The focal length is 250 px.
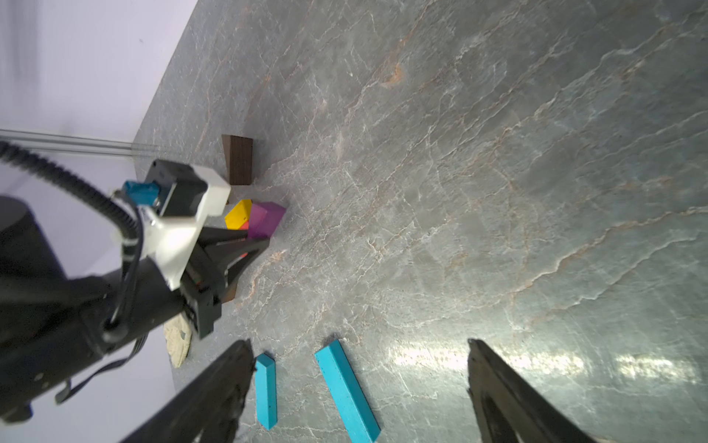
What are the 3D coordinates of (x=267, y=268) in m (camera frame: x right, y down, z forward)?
(-0.117, 0.066, 0.335)

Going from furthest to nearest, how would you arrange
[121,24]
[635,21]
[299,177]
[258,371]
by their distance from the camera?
[121,24] → [258,371] → [299,177] → [635,21]

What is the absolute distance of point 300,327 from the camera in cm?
30.5

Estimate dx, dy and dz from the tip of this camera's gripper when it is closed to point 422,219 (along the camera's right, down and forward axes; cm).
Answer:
(5.5, -4.8, 10.6)

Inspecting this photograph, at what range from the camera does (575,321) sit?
0.492 ft

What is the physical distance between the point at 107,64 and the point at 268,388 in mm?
635

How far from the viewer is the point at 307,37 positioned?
0.852 ft

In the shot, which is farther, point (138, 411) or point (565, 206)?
point (138, 411)

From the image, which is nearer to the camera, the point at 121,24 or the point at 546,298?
the point at 546,298

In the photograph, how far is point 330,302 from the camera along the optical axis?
10.64 inches

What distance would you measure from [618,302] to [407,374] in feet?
0.513

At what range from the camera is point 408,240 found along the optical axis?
0.210 metres

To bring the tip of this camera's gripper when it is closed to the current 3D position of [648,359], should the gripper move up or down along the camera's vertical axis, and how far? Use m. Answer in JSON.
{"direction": "down", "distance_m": 0.021}

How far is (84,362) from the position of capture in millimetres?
169

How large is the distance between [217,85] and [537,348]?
1.553 ft

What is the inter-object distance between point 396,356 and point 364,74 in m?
0.239

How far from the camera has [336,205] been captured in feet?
0.832

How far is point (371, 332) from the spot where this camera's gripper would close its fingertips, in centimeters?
15.7

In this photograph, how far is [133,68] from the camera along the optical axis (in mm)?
505

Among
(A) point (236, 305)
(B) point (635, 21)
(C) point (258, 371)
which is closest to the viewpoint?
(B) point (635, 21)

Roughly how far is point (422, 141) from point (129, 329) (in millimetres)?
259

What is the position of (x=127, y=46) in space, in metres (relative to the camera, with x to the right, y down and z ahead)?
(-0.427, -0.297, 0.463)

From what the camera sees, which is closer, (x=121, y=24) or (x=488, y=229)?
(x=488, y=229)

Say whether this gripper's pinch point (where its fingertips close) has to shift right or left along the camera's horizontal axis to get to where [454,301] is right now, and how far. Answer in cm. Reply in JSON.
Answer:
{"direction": "right", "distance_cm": 7.6}

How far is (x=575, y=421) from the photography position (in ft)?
0.505

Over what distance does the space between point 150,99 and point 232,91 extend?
368 millimetres

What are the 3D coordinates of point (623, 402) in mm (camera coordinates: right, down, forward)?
(152, 99, 141)
